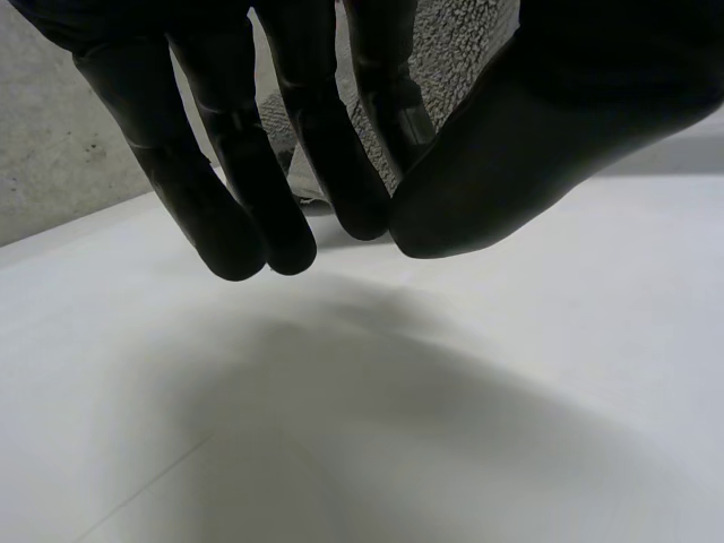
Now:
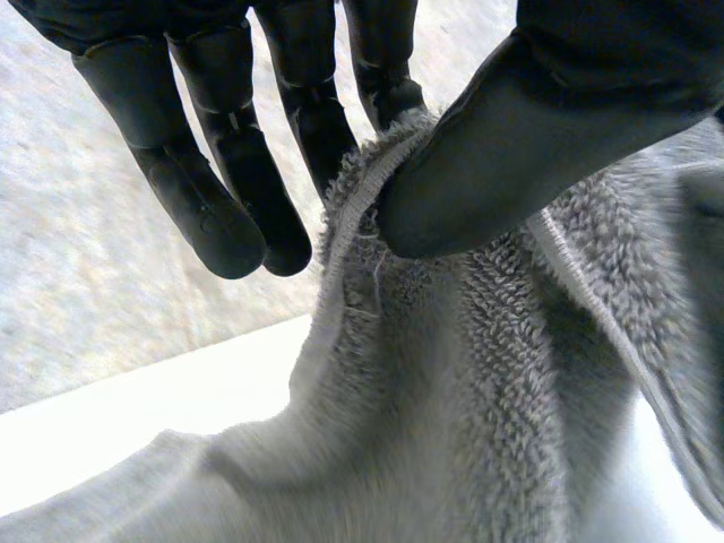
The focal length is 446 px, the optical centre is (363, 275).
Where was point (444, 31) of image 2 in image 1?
out of view
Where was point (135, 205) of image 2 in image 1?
out of view
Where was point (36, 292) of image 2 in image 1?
out of view
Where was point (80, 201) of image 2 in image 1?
out of view
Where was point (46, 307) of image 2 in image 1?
out of view
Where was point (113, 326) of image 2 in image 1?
out of view
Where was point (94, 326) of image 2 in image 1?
out of view
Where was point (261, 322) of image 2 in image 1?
[26, 227]
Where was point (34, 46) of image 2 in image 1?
out of view
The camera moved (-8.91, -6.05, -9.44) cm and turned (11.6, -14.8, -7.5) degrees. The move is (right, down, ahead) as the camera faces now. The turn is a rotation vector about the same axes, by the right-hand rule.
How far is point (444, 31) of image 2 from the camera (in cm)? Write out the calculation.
Same point in image 1: out of view, so can't triangulate
Estimated depth ≈ 85.3 cm
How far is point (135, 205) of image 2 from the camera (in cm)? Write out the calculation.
Same point in image 1: out of view, so can't triangulate
Estimated depth ≈ 60.7 cm
